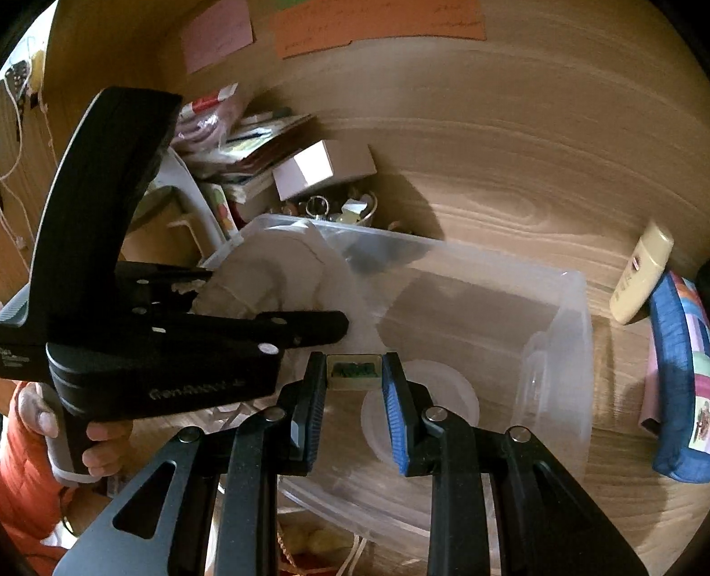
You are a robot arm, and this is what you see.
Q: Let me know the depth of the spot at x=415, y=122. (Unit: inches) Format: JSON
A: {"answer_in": 8.5}
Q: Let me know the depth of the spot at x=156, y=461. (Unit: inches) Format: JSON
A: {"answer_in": 1.8}
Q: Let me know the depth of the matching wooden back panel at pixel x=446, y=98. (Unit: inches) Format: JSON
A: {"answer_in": 7.3}
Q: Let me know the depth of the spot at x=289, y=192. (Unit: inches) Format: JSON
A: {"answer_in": 9.6}
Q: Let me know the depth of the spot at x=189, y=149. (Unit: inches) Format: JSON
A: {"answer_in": 9.0}
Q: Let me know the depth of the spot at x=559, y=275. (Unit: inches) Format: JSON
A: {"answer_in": 5.3}
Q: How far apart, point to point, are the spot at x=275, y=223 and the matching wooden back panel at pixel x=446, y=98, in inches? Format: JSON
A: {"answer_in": 7.2}
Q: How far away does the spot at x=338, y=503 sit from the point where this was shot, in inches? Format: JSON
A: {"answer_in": 5.1}
